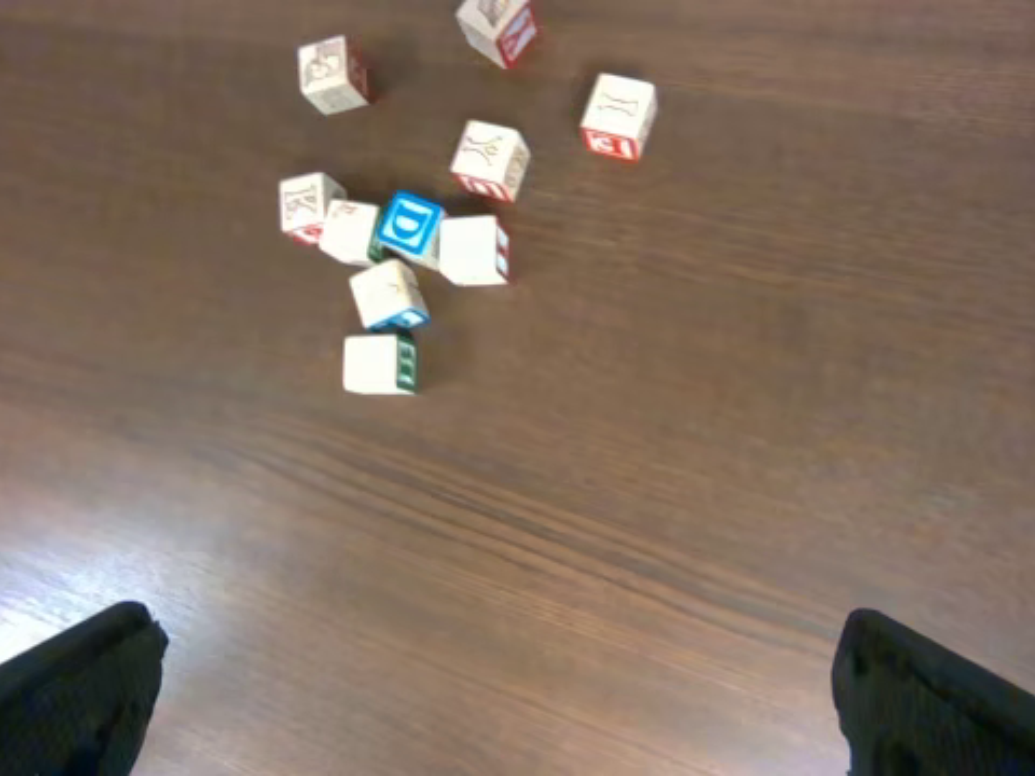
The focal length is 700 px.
### What's the distance from my viewpoint to the large pale block at (x=622, y=106) (mm)? Return JSON.
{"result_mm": 362}

### 20 mm of clearance, enough for the large pale block at (x=622, y=106)? Return JSON.
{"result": false}

